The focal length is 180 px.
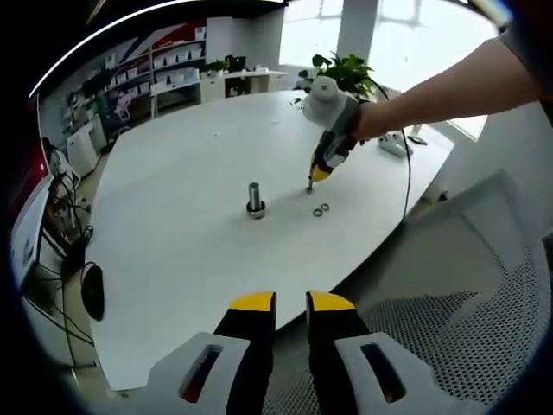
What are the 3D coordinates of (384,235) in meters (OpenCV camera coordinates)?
(0.198, 0.050, 0.333)

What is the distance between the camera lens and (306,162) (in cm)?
48.8

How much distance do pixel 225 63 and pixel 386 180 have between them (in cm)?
349.9

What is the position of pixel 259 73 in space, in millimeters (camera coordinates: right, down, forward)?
(-503, -2481, 2594)

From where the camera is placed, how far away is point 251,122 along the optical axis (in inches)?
26.73

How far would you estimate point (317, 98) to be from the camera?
0.217m

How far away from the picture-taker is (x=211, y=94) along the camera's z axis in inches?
91.66

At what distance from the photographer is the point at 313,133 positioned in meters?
0.633

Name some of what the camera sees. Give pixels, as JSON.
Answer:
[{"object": "mesh chair", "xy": [449, 337]}]

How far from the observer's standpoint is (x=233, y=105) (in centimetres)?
87.7

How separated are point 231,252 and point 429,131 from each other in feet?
5.498

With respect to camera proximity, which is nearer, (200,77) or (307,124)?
(307,124)

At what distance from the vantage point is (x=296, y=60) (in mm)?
3048

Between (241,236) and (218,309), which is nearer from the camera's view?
(218,309)

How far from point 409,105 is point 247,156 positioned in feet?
1.367

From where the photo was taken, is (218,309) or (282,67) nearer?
(218,309)

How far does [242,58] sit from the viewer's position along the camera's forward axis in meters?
2.676

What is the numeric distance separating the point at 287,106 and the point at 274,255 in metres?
0.859
